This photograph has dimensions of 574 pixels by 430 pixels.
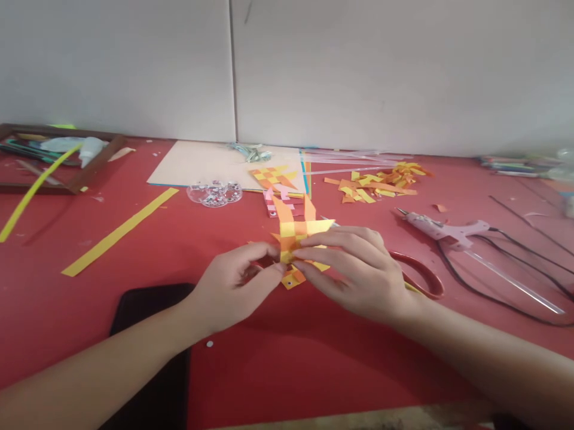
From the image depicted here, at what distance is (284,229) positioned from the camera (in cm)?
19.2

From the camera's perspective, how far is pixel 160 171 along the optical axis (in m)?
0.344

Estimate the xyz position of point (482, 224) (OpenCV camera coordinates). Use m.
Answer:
(0.339, 0.021, 0.364)

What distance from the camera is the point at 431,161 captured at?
1.822 feet

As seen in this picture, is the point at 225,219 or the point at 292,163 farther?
the point at 292,163

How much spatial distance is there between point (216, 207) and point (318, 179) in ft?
0.755

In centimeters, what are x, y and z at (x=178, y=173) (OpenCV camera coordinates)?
(-21.2, -10.8, 34.6)

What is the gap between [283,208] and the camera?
19.7 cm

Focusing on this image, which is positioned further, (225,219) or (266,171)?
(266,171)

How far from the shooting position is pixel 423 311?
0.189 m

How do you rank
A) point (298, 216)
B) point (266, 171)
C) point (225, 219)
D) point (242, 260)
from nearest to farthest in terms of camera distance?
point (242, 260) → point (225, 219) → point (298, 216) → point (266, 171)

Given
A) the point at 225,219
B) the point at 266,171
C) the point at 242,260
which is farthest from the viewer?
the point at 266,171

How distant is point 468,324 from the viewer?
0.192 metres

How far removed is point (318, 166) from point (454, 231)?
29.9cm

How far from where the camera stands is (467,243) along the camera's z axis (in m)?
0.326

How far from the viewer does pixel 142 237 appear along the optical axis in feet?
0.831

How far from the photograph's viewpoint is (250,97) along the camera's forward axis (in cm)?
39.7

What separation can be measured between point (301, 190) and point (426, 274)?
26.0 cm

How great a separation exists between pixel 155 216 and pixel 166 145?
0.254m

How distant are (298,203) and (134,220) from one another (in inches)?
10.76

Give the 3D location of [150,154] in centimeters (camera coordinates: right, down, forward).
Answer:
(-29.3, -17.2, 37.3)

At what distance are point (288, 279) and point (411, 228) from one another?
0.869 feet

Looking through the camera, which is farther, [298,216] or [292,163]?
[292,163]
